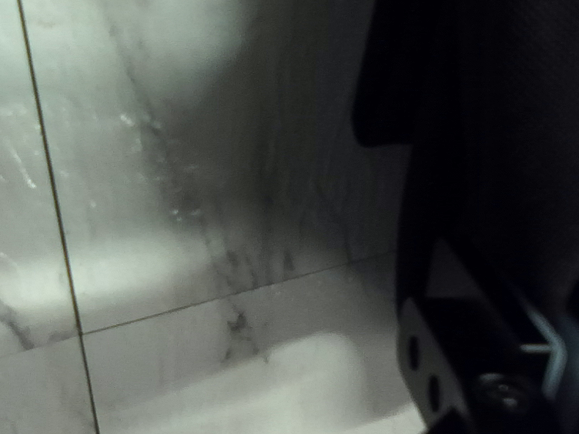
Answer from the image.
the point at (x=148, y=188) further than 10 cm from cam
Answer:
yep
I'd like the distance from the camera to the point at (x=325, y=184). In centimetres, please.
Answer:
The depth is 19.7 cm.
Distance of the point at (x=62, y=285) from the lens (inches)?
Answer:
Looks like 7.1 in.
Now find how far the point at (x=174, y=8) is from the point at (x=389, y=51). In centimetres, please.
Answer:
Close to 4.3 cm.
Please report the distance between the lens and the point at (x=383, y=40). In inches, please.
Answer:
Roughly 6.6 in from the viewpoint.
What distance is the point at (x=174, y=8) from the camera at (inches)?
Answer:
Somewhere near 6.1 in.
